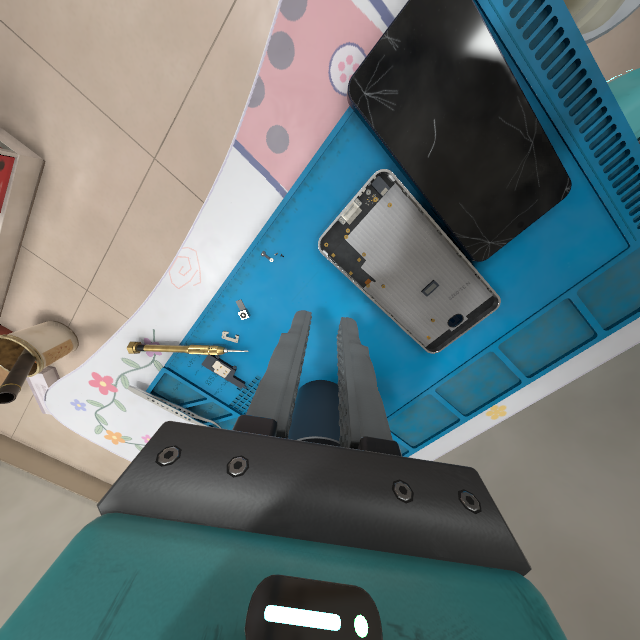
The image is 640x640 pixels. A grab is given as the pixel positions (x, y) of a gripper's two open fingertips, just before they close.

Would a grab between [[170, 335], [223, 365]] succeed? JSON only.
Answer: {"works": false, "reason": "slips"}

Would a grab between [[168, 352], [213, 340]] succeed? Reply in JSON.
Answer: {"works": false, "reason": "slips"}

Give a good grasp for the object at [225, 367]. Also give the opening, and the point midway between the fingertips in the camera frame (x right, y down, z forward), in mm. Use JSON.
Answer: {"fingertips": [[191, 369], [201, 331]], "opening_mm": 52, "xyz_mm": [-131, 33, 245]}

